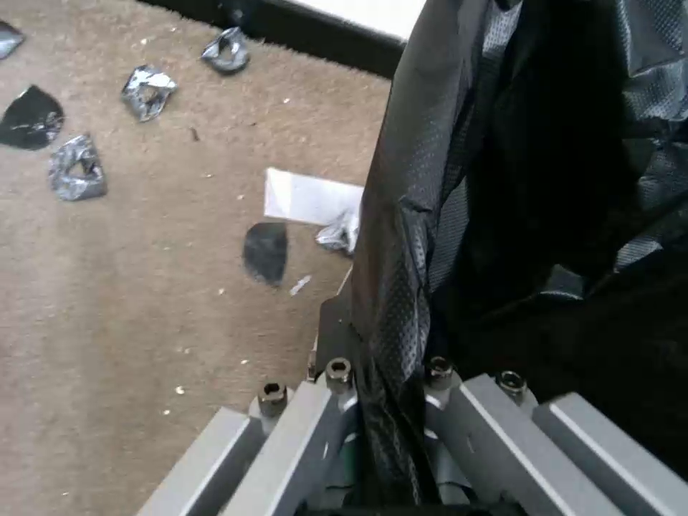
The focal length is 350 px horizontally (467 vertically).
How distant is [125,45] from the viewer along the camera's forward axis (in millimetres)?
428

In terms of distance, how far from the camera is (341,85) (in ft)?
1.671

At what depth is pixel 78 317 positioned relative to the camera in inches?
12.87

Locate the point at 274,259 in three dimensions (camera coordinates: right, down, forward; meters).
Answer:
(-0.079, -0.002, 0.401)

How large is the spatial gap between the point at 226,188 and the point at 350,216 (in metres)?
0.152

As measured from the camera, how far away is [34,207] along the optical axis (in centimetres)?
34.4

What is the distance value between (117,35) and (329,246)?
1.078 ft

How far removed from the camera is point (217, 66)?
45.5 cm

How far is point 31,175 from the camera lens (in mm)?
352

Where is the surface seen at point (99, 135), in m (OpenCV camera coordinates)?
(-0.271, -0.106, 0.385)

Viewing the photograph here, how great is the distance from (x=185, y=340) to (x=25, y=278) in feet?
0.492

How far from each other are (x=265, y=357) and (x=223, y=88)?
0.269 metres

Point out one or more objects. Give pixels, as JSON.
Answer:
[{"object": "trash bag", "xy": [445, 214]}]

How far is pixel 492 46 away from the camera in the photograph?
13.3cm

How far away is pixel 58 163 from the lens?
0.363m

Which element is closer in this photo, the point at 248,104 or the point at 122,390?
the point at 122,390

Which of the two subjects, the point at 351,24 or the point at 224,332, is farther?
the point at 351,24
